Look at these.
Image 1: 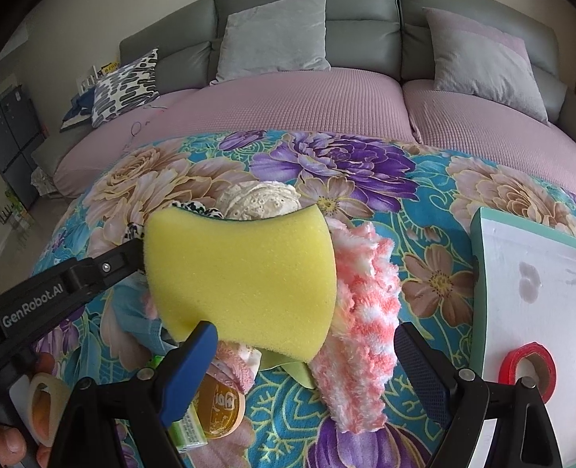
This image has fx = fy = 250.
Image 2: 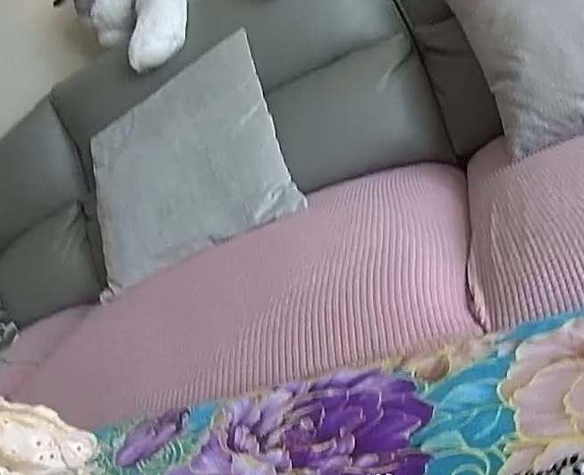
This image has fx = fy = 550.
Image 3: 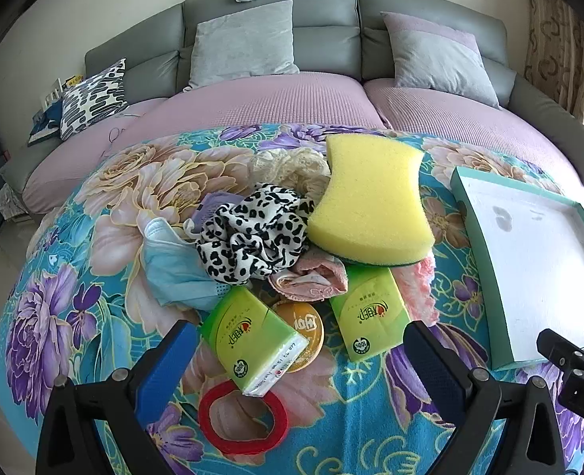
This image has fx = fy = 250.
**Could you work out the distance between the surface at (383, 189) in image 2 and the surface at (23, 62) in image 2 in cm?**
120.2

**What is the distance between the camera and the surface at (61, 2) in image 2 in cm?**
121.9

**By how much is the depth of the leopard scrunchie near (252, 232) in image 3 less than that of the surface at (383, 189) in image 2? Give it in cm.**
66.8

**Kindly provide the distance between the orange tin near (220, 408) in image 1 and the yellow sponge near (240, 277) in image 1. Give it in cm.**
9.4

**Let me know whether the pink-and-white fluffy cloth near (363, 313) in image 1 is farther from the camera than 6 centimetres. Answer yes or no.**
yes

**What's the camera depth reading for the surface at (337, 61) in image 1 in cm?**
68.0

